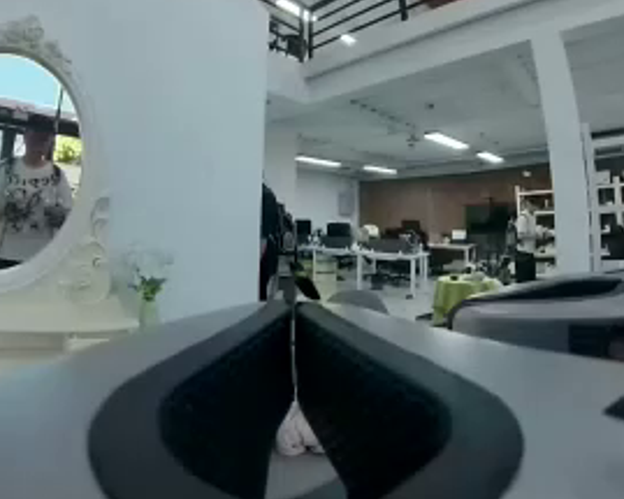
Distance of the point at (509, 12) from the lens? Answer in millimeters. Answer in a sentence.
Measured from the camera, the point at (509, 12) is 2182 millimeters away.
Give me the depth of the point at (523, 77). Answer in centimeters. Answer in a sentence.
The distance between the lens and the point at (523, 77) is 303.3 centimeters.
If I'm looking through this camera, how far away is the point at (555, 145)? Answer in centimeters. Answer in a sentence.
From the lens, the point at (555, 145) is about 210.7 centimeters away.
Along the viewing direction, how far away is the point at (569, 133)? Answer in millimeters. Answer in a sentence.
Looking through the camera, the point at (569, 133) is about 2028 millimeters away.
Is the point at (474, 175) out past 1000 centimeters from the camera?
No.
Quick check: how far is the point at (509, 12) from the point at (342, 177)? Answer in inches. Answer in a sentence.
Measured point to point, the point at (509, 12) and the point at (342, 177) are 164.6 inches apart.
